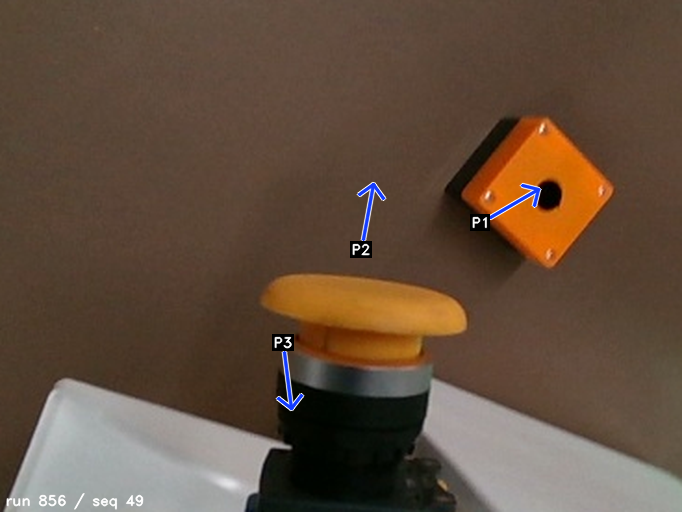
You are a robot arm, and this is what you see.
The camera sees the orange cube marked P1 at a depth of 490 mm.
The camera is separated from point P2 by 517 mm.
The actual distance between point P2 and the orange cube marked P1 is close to 115 mm.
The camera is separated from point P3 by 129 mm.
